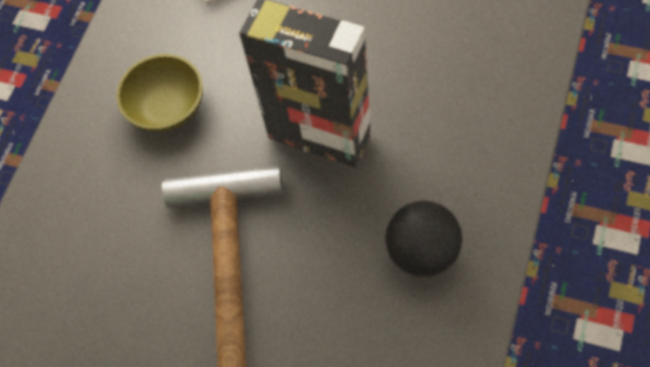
- Determine whether the point at [81, 3] is positioned farther from the camera than the box at [310, 80].
- yes
- What's the depth of the ball at [423, 238] in this frame?
- The range from the camera to the ball at [423, 238] is 708mm.
- Depth to the hammer at [229, 322], please.
- The hammer at [229, 322] has a depth from the camera of 729mm.
- Nearer to camera: the point at [268, 55], or the point at [117, 223]?
- Comparing the point at [268, 55] with the point at [117, 223], the nearer to the camera is the point at [268, 55].
- The point at [328, 104] or the point at [0, 142]: which one is farther away from the camera?
- Between the point at [328, 104] and the point at [0, 142], the more distant from the lens is the point at [0, 142].
- What's the depth to the point at [420, 262]?
- The distance between the lens and the point at [420, 262] is 714mm.
